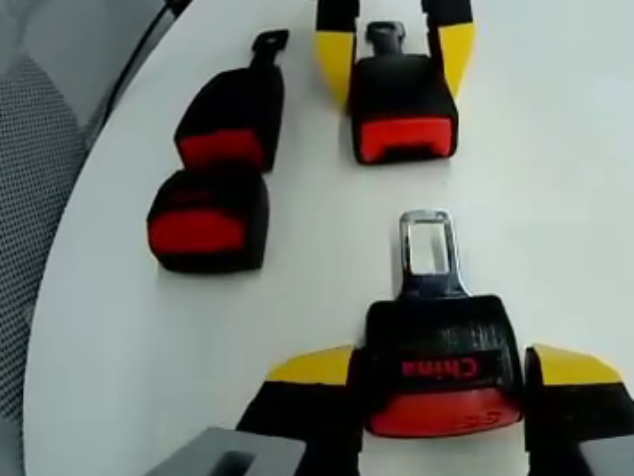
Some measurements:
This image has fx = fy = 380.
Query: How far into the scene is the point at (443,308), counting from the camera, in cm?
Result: 12.1
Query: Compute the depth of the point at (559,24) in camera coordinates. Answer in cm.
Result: 25.3
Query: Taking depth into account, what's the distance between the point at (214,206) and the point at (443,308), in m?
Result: 0.097
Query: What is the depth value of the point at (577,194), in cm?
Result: 15.9
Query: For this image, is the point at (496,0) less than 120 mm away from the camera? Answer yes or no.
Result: No.
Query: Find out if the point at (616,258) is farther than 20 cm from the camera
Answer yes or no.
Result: No.
